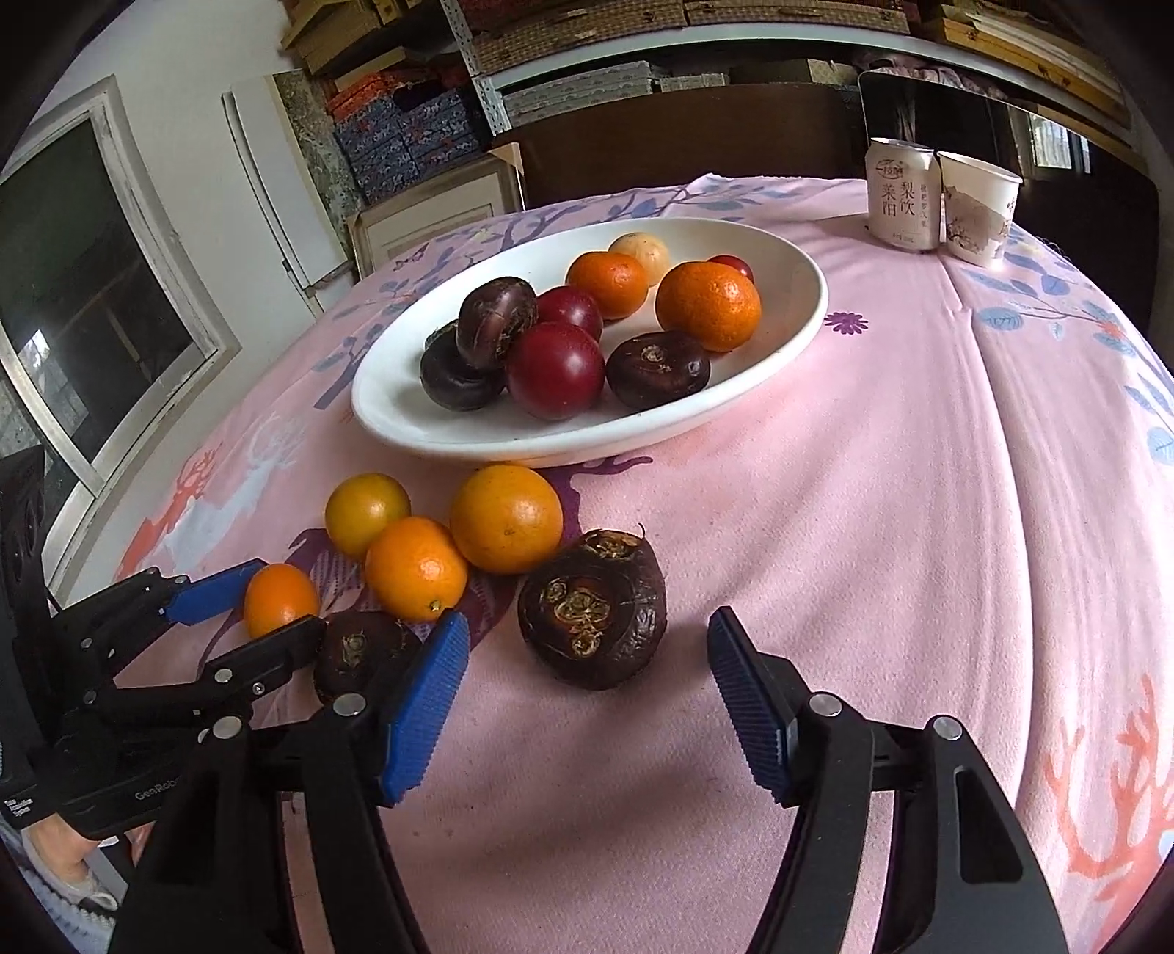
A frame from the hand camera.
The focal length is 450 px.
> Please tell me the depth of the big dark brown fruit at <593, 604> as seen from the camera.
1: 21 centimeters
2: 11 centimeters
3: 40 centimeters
2
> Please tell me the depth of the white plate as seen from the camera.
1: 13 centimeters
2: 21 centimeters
2
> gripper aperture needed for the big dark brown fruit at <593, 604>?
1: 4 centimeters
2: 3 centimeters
1
